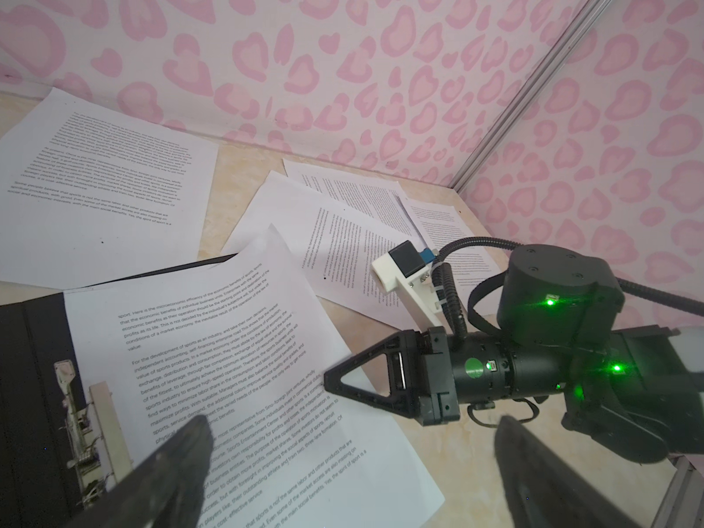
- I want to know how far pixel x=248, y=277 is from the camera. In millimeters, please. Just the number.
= 353
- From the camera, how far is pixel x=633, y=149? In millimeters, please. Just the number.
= 607
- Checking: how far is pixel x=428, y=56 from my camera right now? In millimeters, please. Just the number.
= 587
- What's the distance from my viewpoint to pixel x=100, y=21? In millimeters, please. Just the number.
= 374
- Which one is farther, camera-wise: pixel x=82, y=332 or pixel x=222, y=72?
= pixel x=222, y=72
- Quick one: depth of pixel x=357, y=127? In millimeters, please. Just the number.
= 639
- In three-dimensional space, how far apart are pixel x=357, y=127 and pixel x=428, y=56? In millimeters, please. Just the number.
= 187
